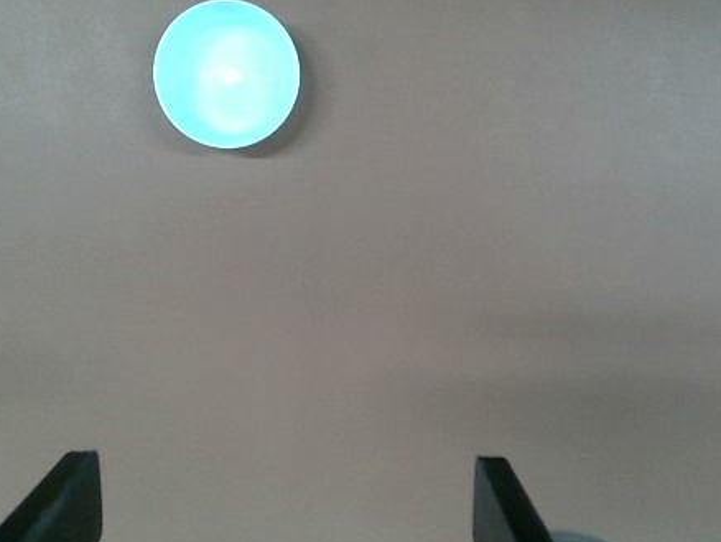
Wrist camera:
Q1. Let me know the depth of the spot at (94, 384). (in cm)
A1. about 59.5cm

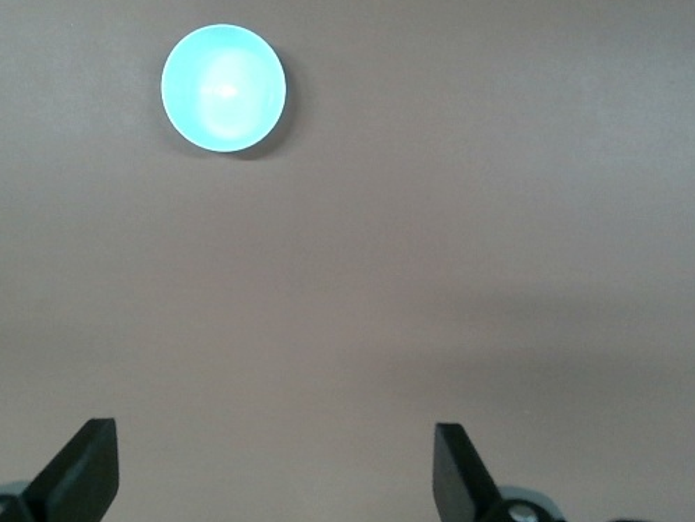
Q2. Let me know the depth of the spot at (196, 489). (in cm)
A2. about 62.5cm

